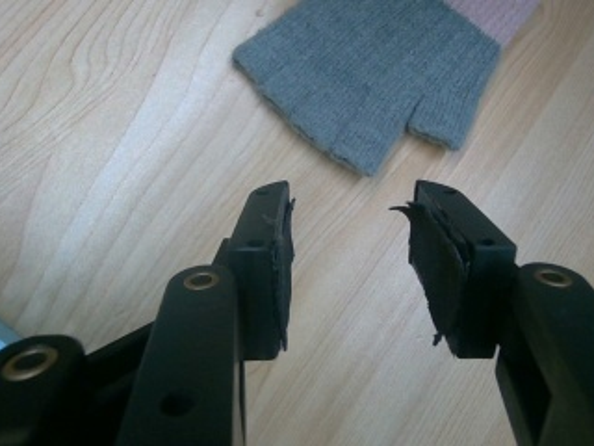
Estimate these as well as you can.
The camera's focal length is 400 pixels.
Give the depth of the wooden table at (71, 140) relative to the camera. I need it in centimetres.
about 18.9 centimetres
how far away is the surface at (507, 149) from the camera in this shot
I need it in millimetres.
about 207 millimetres
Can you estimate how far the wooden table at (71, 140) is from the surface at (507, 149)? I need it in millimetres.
about 216 millimetres
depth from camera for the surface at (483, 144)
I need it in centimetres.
about 20.7 centimetres
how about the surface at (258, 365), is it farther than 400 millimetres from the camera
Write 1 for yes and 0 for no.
0
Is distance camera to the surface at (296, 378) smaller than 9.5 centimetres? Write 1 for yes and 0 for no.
0
